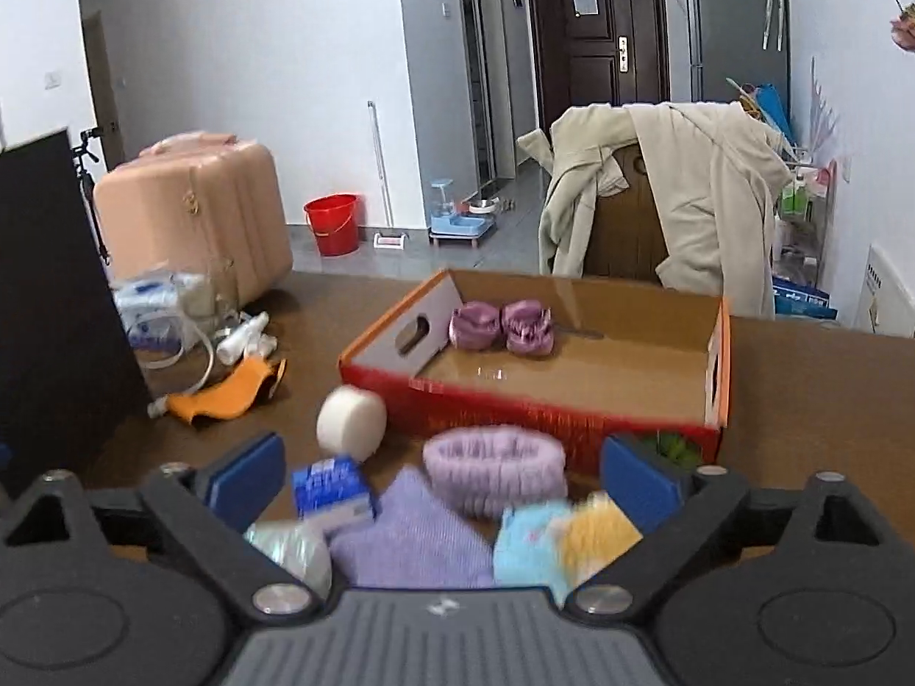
Find the depth of the red box at (641, 358). A rough figure will do.
21 inches

Need depth of the white soft ball at (351, 421) from the camera. A rough figure will do.
17 inches

Do you know how wide the white soft ball at (351, 421) is? A rough figure will do.
2 inches

